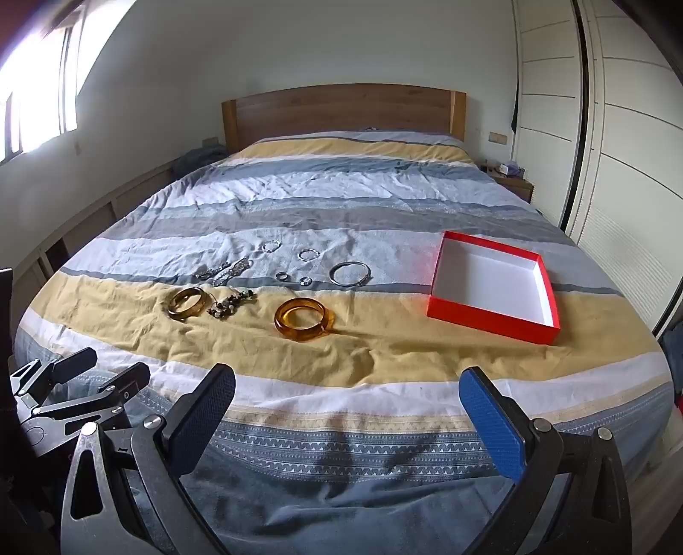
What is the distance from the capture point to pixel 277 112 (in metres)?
1.61

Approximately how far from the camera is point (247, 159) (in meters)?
1.39

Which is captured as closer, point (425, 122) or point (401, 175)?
point (401, 175)

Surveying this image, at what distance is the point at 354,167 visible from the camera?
3.601ft

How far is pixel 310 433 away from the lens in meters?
0.23

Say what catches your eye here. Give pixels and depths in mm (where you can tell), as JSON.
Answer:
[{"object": "amber bangle", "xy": [304, 322]}, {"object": "striped duvet", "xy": [342, 427], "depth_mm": 231}, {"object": "empty red box", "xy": [491, 322], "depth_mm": 321}]

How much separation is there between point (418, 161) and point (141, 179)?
1892mm

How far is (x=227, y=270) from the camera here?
0.46 metres

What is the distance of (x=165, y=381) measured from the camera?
0.865ft

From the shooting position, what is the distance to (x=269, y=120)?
165.0 cm

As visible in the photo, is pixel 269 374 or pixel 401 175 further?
pixel 401 175

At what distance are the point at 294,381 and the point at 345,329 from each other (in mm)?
100

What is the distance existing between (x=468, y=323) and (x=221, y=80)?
2373mm

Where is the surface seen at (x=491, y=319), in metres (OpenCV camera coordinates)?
(0.195, 0.038, 0.318)

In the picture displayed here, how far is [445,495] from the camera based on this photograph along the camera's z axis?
0.17 m

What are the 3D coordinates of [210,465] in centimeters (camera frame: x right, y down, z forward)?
(-13.2, 16.8, 18.6)

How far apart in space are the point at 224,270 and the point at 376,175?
76.3 cm

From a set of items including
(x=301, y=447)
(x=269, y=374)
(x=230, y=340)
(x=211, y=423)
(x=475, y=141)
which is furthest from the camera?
(x=475, y=141)
